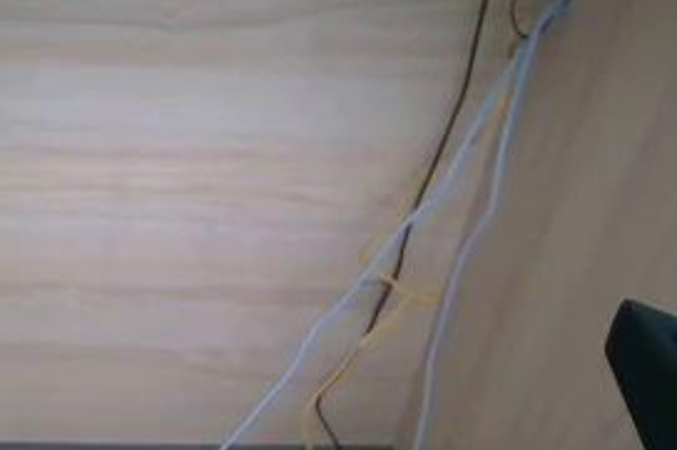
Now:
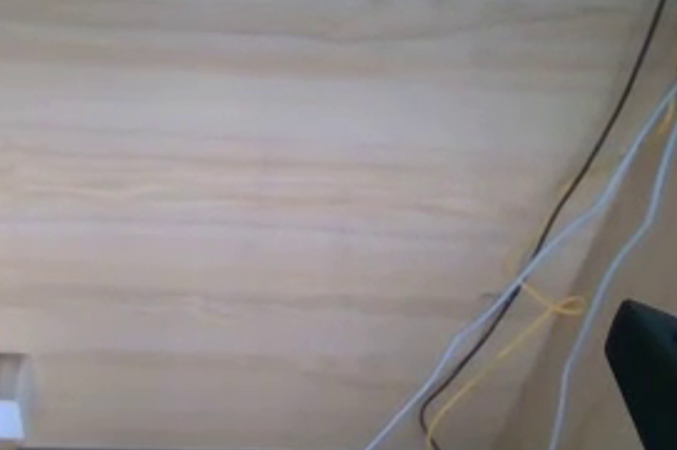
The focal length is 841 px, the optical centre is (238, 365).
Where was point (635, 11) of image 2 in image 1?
out of view
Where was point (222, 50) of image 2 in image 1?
[57, 40]
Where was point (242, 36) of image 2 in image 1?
[74, 25]
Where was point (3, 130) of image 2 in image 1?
out of view
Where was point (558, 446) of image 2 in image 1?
[438, 436]
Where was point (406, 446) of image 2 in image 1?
[305, 439]
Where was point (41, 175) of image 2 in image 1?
out of view
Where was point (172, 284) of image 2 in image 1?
[44, 275]
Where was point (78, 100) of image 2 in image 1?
out of view
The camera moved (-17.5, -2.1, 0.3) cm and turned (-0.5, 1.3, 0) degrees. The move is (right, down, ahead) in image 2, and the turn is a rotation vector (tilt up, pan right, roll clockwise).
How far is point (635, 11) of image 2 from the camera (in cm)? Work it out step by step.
Same point in image 1: out of view, so can't triangulate
Depth ~ 77.7 cm
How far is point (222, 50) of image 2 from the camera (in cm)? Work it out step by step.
Same point in image 1: (57, 40)
Lens distortion: small
With the camera's turn undone = (57, 40) rotated by (0.5, -1.3, 0) degrees = (36, 30)
Disparity in x = 36 - 222 = -186 px
Pixels from centre = 36 - 238 = -202 px
Depth = (focal length * move right - pixels from centre * move ahead) / disparity = (841 * (-17.5) - (-202) * 0.3) / (-186) = (-14717.5 - (-60.6)) / (-186) = -14656.9 / (-186) = 78.8 cm
